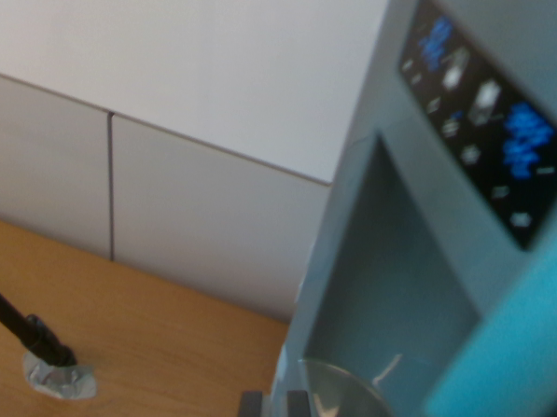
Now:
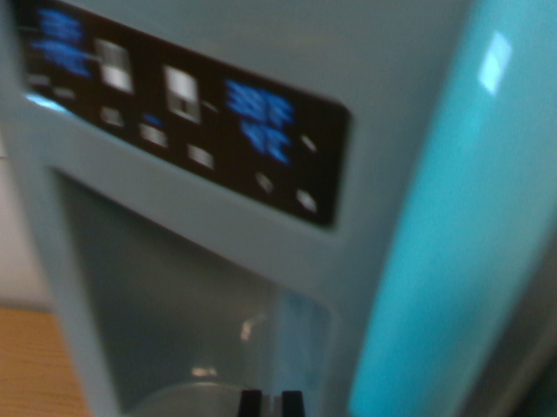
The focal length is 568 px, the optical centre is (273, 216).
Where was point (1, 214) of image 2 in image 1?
[162, 181]
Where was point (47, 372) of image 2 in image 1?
[164, 328]
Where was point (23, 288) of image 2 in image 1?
[150, 252]
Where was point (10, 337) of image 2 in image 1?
[134, 291]
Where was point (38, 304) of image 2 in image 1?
[157, 269]
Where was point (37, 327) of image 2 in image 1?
[157, 289]
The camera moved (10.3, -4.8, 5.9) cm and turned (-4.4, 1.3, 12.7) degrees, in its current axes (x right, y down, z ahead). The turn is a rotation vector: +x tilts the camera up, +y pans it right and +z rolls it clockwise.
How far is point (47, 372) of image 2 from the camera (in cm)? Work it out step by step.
Match in image 1: (164, 328)
Lens distortion: small
With the camera's turn undone = (164, 328) rotated by (4.4, -1.3, -12.7) degrees = (175, 306)
Disparity in x = 175 - 47 = 128 px
Pixels from centre = 175 - 273 = -98 px
Depth = (focal length * move right - pixels from centre * move ahead) / disparity = (568 * 10.3 - (-98) * 5.9) / 128 = (5850.4 - (-578.2)) / 128 = 6428.6 / 128 = 50.2 cm
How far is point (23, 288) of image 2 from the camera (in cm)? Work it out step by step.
Match in image 1: (150, 252)
Lens distortion: small
With the camera's turn undone = (150, 252) rotated by (4.4, -1.3, -12.7) degrees = (143, 236)
Disparity in x = 143 - 23 = 120 px
Pixels from centre = 143 - 273 = -130 px
Depth = (focal length * move right - pixels from centre * move ahead) / disparity = (568 * 10.3 - (-130) * 5.9) / 120 = (5850.4 - (-767)) / 120 = 6617.4 / 120 = 55.1 cm
